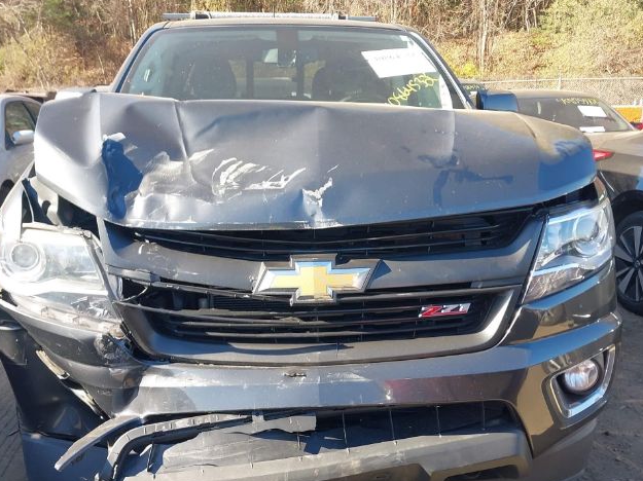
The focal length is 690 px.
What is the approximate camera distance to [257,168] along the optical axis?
219 centimetres

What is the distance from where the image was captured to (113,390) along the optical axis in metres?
2.03

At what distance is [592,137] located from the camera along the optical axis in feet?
19.9

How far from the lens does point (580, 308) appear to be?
7.37 ft

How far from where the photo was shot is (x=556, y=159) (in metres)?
2.37

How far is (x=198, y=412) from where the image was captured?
1985 mm

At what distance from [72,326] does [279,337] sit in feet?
2.07

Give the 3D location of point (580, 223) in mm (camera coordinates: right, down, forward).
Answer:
(856, -55, 2316)

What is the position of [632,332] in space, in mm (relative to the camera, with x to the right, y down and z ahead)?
(2110, 628, 4757)

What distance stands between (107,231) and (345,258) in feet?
2.41

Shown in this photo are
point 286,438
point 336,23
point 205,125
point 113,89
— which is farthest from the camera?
point 336,23

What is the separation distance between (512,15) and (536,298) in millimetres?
28403

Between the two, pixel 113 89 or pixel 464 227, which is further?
pixel 113 89

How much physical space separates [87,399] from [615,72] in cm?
2504

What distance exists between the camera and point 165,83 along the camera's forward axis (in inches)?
139

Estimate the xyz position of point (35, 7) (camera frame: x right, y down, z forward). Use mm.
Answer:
(-12538, -10210, 29950)

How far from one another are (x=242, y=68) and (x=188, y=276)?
1.94m

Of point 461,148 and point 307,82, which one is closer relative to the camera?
point 461,148

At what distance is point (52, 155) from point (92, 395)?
2.67 feet

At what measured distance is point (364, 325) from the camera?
2128 mm

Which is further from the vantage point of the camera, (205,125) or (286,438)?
(205,125)

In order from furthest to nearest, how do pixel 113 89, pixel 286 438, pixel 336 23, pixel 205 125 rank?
pixel 336 23 → pixel 113 89 → pixel 205 125 → pixel 286 438

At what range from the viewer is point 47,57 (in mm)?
30409
